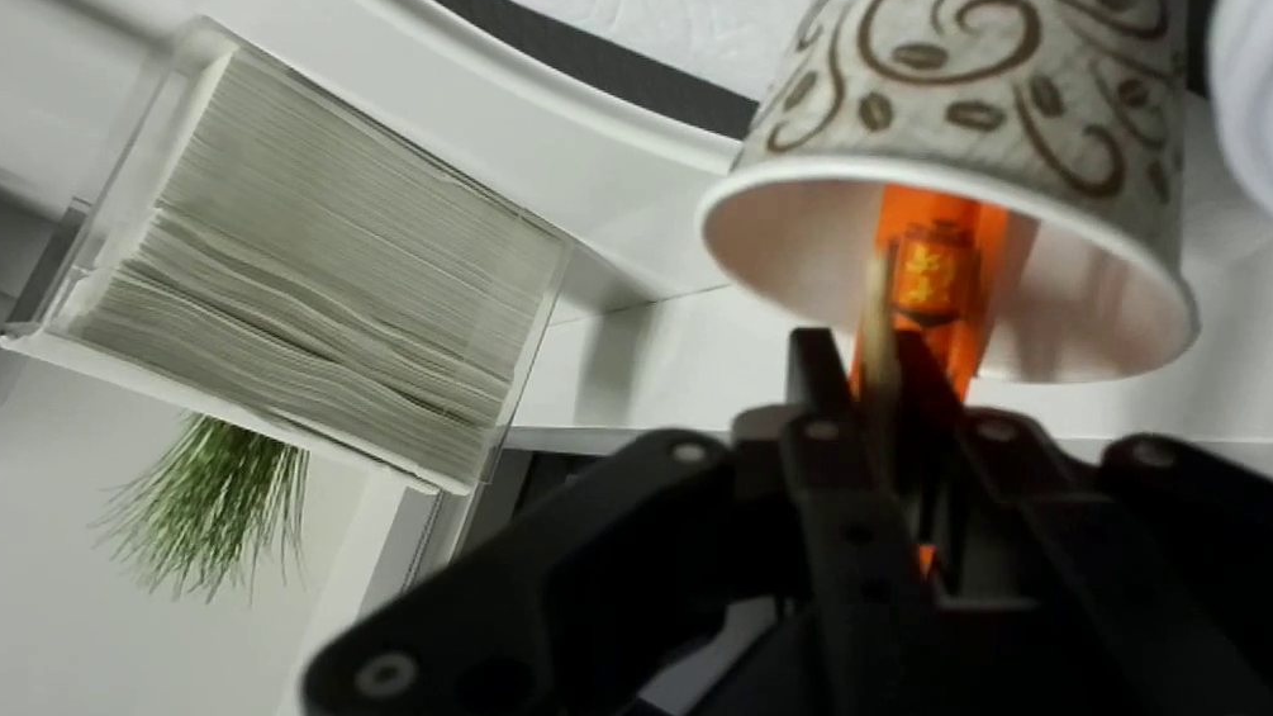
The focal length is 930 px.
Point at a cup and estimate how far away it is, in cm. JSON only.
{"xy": [983, 70], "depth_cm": 14.1}
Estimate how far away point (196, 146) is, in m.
0.488
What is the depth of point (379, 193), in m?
0.553
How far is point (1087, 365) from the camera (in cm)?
18.1
